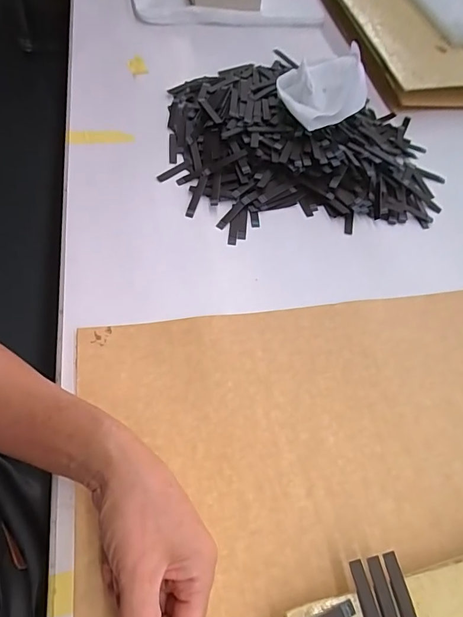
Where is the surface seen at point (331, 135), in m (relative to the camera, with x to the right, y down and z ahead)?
(0.125, -0.216, 0.513)

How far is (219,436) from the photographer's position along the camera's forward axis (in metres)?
0.35

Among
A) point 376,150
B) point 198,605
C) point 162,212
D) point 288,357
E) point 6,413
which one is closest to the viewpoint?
point 198,605

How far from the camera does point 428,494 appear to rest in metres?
0.34

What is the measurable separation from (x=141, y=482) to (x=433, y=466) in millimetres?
250

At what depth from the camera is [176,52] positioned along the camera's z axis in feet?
2.27

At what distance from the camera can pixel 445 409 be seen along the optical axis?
1.239ft

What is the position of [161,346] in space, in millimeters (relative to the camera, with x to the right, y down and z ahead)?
(-65, 35, 382)

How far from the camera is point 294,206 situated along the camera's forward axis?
0.49 meters

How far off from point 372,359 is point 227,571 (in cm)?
22.2

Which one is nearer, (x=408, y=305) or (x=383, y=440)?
(x=383, y=440)

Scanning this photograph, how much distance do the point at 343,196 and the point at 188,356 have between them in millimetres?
272

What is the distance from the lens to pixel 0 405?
290 mm

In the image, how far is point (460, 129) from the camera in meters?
0.58

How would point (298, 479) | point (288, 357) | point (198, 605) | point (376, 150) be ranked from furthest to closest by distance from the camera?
1. point (376, 150)
2. point (288, 357)
3. point (298, 479)
4. point (198, 605)

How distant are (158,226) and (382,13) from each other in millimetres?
556

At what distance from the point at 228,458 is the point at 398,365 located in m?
0.18

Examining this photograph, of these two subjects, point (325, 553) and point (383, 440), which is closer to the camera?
point (325, 553)

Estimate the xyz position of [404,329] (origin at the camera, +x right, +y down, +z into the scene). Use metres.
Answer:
(0.173, 0.021, 0.411)

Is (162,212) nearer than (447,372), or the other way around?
(447,372)

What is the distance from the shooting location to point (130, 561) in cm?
22.6

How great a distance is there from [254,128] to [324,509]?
426 mm

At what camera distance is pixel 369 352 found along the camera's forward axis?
400 mm
